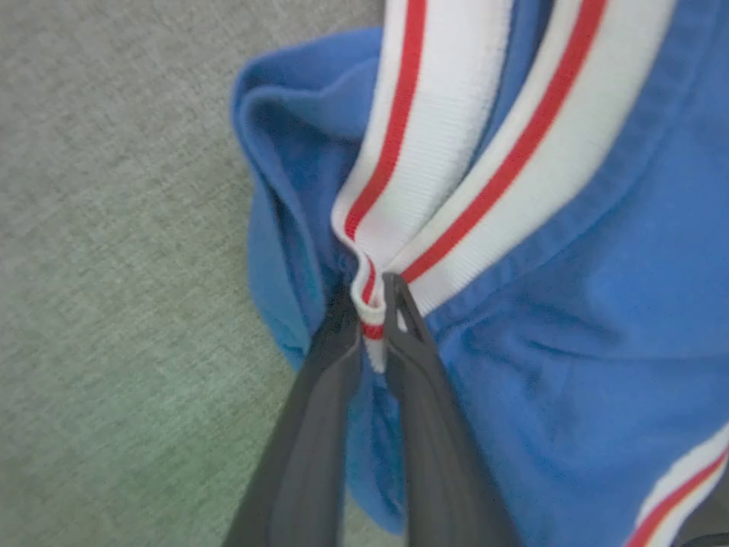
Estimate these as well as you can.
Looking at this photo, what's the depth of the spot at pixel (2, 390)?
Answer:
8.0 centimeters
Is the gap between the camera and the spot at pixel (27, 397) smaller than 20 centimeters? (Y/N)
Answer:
Y
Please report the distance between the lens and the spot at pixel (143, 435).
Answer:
9.3 centimeters
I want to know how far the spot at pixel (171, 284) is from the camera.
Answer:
9.0 centimeters
